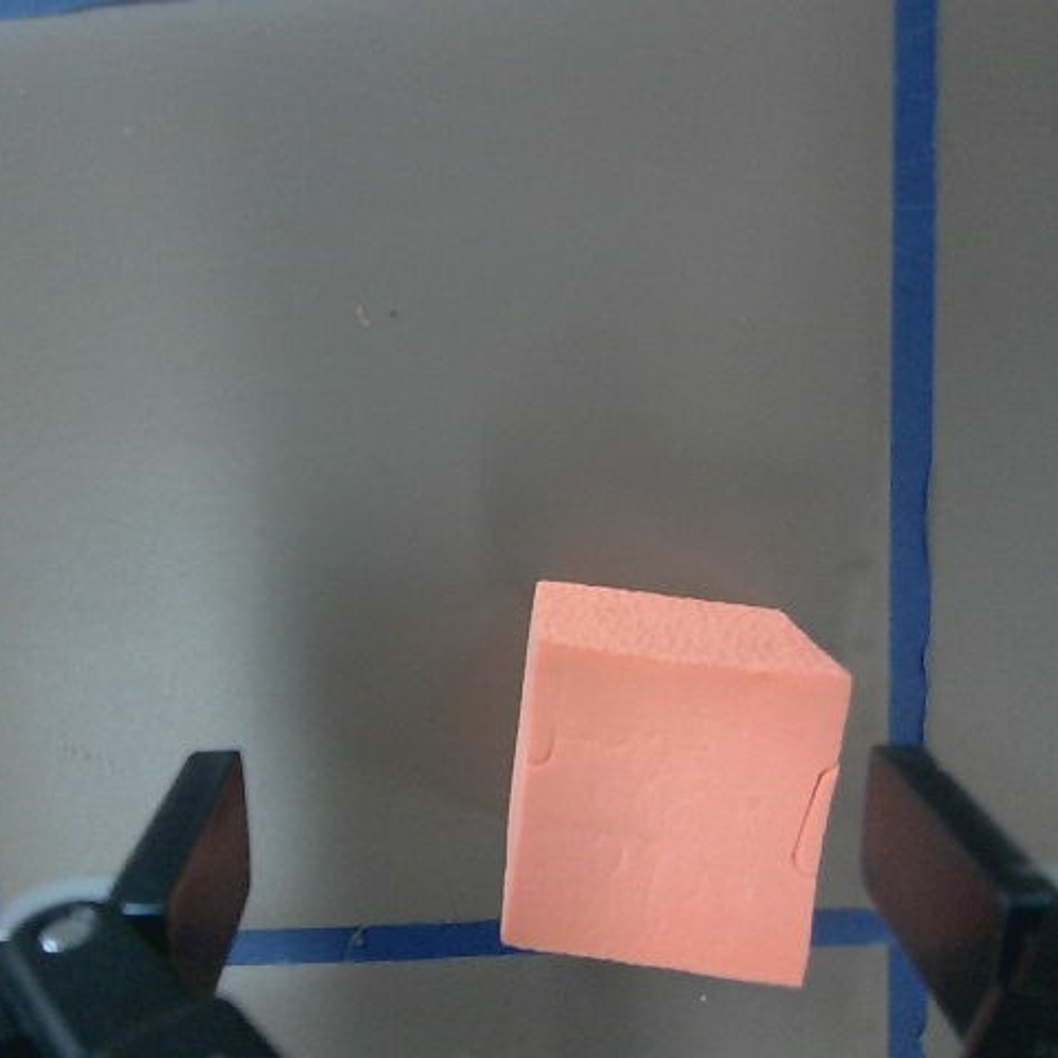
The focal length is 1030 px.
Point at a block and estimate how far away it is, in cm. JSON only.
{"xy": [677, 743], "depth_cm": 19.6}
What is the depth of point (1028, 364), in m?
0.242
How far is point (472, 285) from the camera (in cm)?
24.7
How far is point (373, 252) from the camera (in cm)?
24.8
